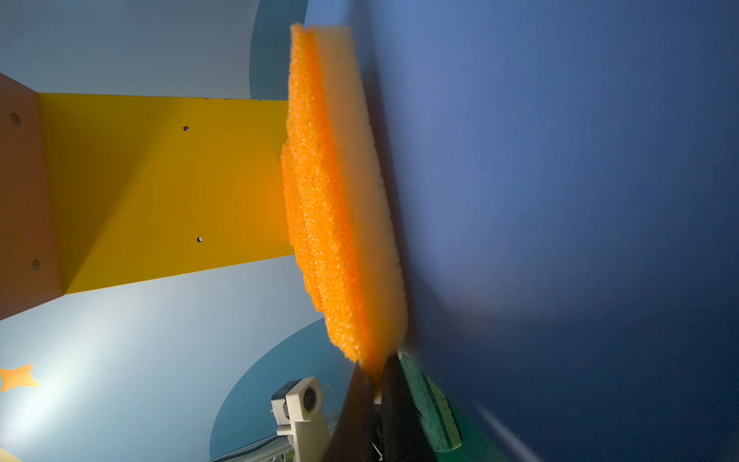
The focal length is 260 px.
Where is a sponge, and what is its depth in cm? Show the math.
Location: (342, 239)
Endpoints: (298, 24), (370, 377)
Span in pixels = √((370 - 298)² + (377 - 24)²) = 360 px
True span ≈ 10.8 cm
Distance = focal length · true span / span in pixels = 260 · 10.8 / 360 = 7.8 cm
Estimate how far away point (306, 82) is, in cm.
8.3
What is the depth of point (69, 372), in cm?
46.7
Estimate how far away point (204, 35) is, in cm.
39.1
